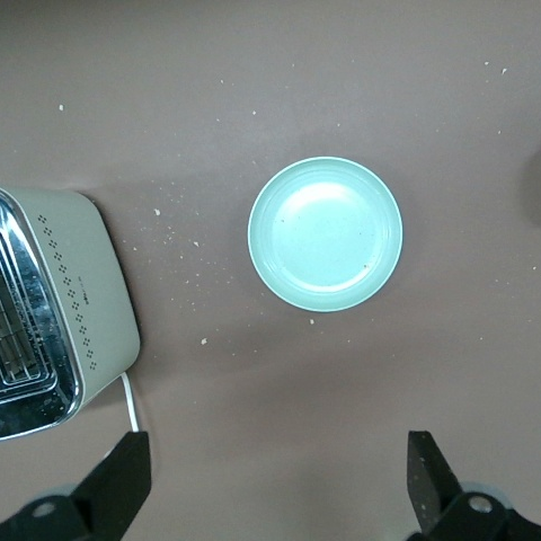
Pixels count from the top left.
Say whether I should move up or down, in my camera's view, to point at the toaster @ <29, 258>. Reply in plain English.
Up, as the camera sees it.

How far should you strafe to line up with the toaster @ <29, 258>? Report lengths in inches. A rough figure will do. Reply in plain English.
About 10 inches left.

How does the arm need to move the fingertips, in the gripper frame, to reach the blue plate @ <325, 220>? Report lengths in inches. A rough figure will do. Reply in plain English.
1 inch right, 4 inches up and 17 inches forward, gripper frame.

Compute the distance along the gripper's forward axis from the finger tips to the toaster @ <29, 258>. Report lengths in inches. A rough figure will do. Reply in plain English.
10 inches.

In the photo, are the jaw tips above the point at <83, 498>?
Yes.

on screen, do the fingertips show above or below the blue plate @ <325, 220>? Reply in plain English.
In the picture, the fingertips are below the blue plate @ <325, 220>.

